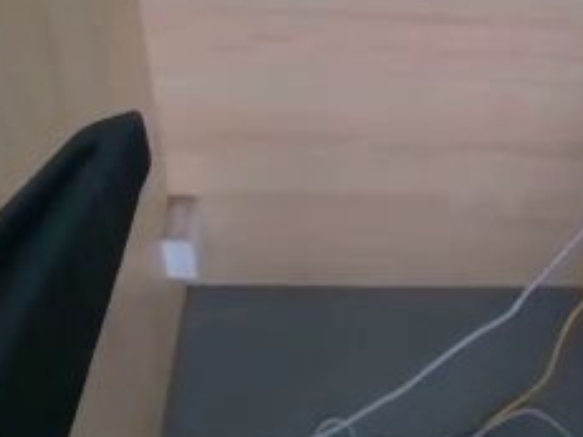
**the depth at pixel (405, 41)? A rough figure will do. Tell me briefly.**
From where the picture was taken, pixel (405, 41) is about 3 feet away.

